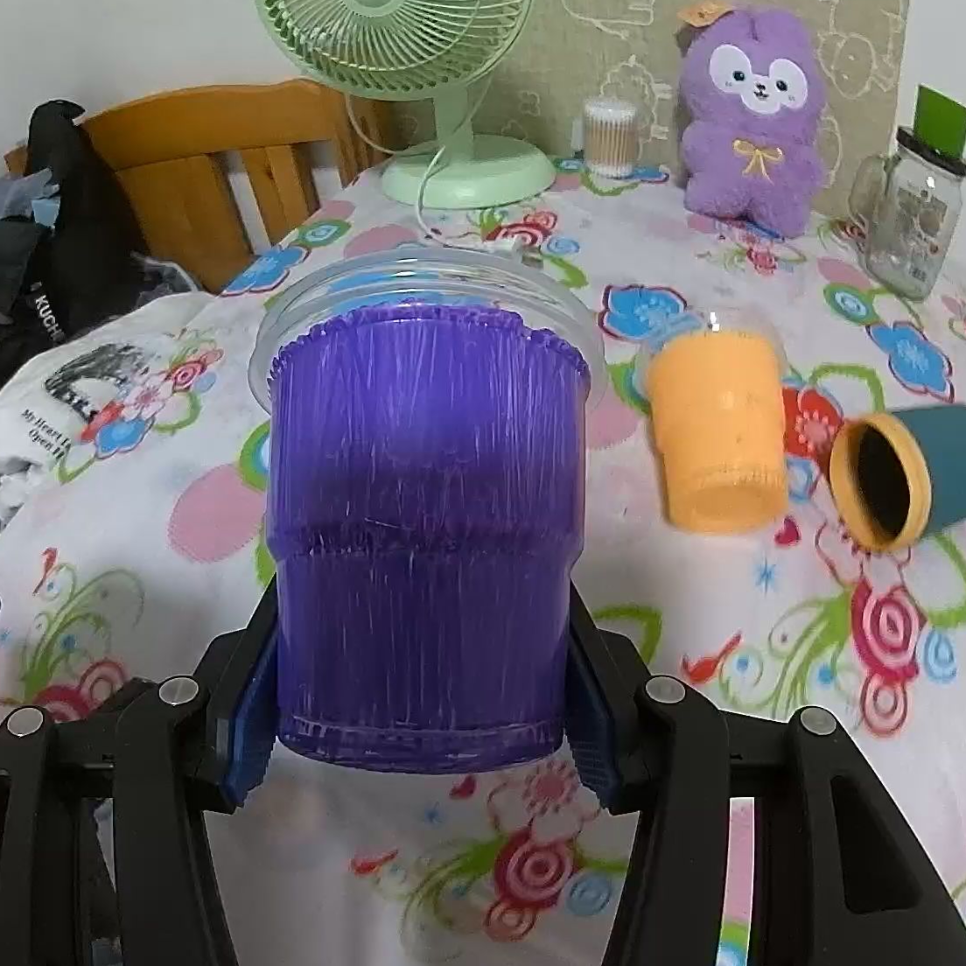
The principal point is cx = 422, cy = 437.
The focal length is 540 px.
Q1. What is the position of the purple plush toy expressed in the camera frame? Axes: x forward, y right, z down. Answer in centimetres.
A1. (31.3, 28.1, -30.4)

